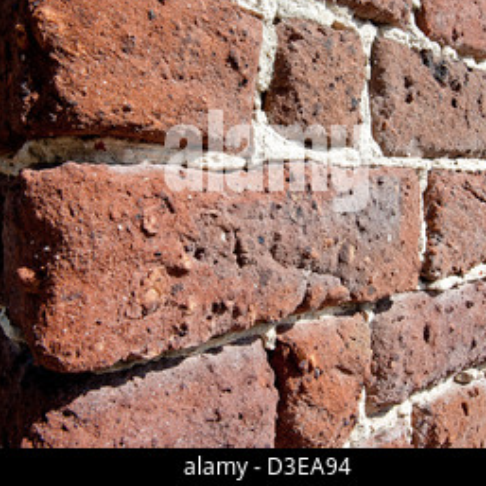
Prompt: Using depth, how far is point column 280, row 284 from the red brick at column 190, row 256? Answer in mm. No need to be exact.
Response: 56

Prompt: Using depth, how far is point column 261, row 367 from point column 50, row 384? Answer in mm. No need to be exact.
Response: 101

Prompt: Find the distance between the red brick at column 190, row 256 and the camera. Answer in mm. No need to be exact.
Response: 256

